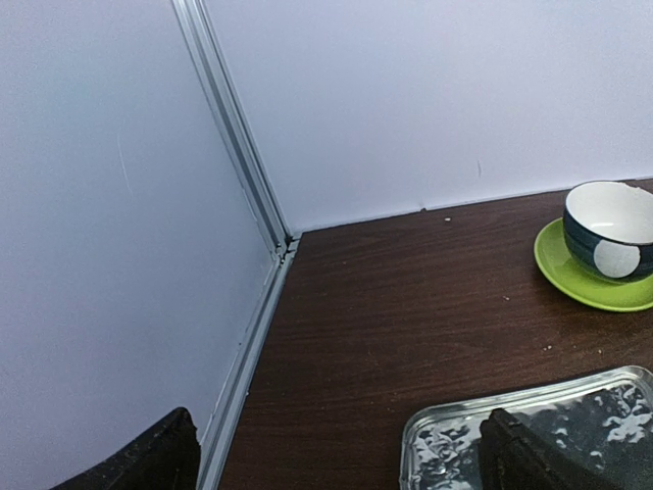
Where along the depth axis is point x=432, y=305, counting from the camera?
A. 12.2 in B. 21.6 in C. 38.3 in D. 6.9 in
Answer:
A. 12.2 in
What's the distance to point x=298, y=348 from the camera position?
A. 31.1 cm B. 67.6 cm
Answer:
A. 31.1 cm
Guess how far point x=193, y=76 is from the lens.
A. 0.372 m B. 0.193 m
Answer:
A. 0.372 m
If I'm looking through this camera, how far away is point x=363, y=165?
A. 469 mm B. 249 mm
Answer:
A. 469 mm
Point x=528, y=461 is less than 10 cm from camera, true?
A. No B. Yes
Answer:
B. Yes
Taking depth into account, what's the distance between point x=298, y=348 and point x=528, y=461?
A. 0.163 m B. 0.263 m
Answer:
B. 0.263 m
